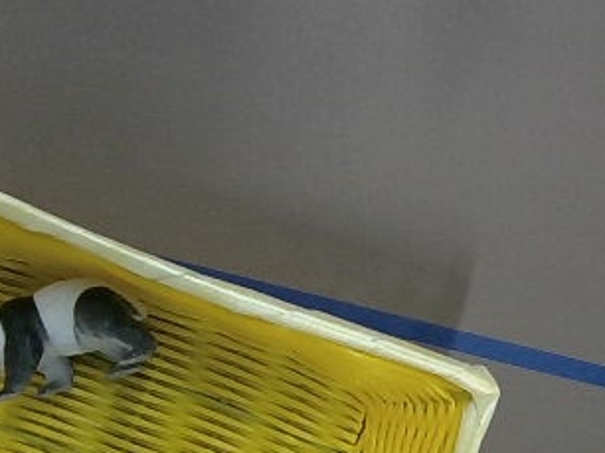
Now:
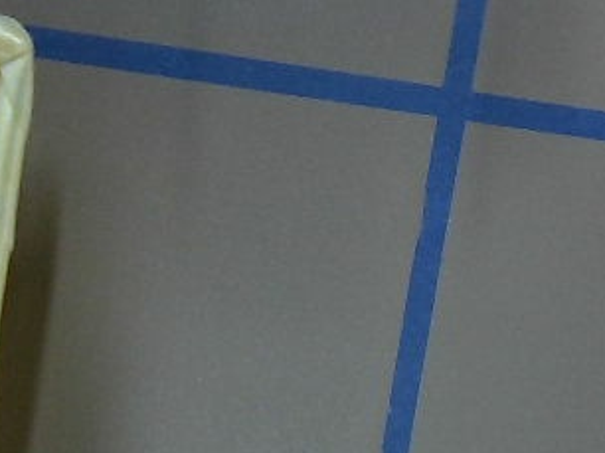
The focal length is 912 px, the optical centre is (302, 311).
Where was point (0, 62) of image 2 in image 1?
[477, 395]
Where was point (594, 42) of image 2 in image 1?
out of view
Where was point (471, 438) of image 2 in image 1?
out of view
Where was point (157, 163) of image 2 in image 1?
[510, 429]
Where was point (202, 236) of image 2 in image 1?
out of view
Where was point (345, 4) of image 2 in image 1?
out of view
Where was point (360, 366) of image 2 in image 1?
out of view
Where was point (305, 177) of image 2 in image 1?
out of view
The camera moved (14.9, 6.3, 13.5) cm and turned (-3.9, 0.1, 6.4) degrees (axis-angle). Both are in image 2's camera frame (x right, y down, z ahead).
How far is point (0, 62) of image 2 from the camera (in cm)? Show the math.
In image 1: (477, 395)
Lens distortion: small
Corrected for the turn = (477, 395) rotated by (3.9, -0.1, -6.4) degrees = (480, 313)
Shift in x = 480 − 0 = 480 px
Pixels from centre = 480 − 302 = 178 px
Depth = (focal length × move right − pixels from centre × move ahead) ÷ shift = (912 × 14.9 − 178 × 13.5) ÷ 480 = (13588.8 − 2403) ÷ 480 = 11185.8 ÷ 480 = 23.3 cm
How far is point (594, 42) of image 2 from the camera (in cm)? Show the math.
In image 1: out of view, so can't triangulate
Depth by eye ≈ 30.2 cm
